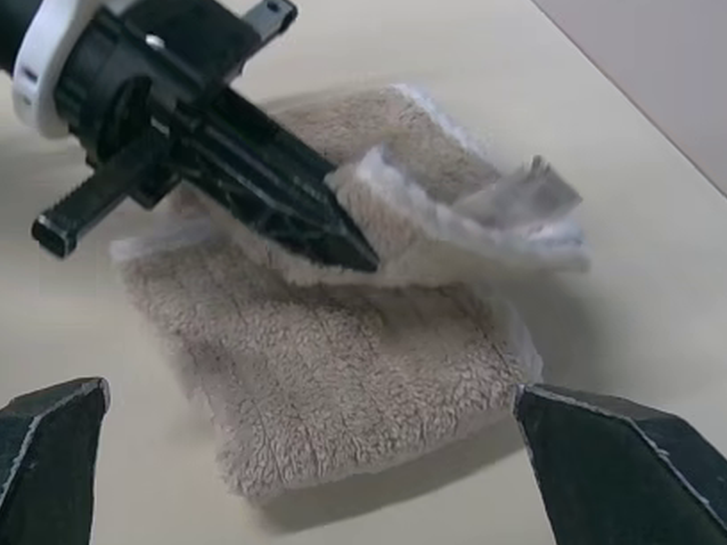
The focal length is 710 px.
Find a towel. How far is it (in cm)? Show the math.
Position in the image: (328, 374)
Endpoints: (179, 373), (558, 178)
Apparent size = √((558 − 179)² + (373 − 178)²) = 426 px
Actual size ≈ 14.9 cm
Distance = focal length × actual size / apparent size = 710 × 14.9 / 426 = 24.8 cm
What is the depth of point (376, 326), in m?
0.254
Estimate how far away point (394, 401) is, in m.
0.238
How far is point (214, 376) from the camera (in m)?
0.250
